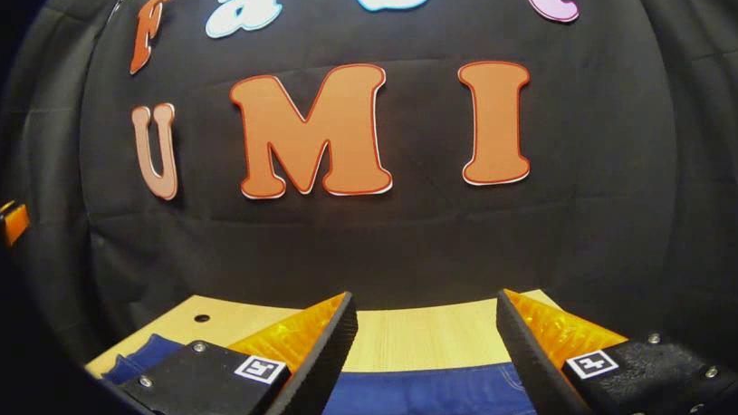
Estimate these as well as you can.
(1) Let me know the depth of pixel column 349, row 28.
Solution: approximately 52.4 cm
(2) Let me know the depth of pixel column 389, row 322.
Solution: approximately 62.8 cm
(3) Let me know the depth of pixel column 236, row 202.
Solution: approximately 63.4 cm
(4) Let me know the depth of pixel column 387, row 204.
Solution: approximately 59.3 cm
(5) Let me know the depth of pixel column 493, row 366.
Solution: approximately 41.0 cm
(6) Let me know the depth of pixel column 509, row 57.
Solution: approximately 49.7 cm
